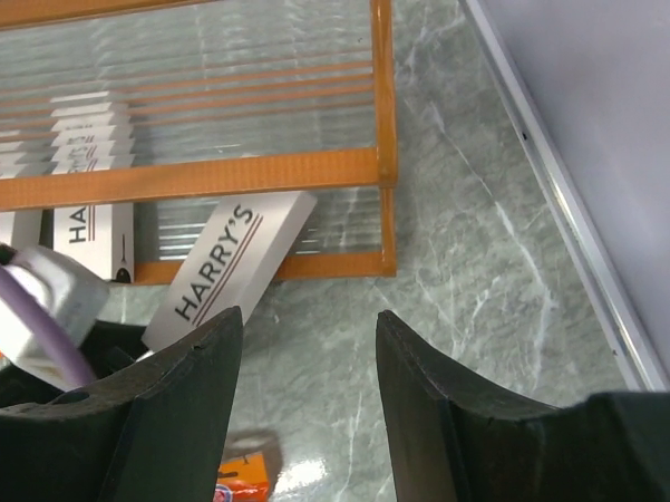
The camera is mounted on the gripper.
Q1. how far sideways is the orange pack at (242,482) from the tool tip
A1. left: 2.4 inches

Q2. In the direction the gripper is pointing, how far off is the orange pack at (242,482)?
A2. ~0.5 inches

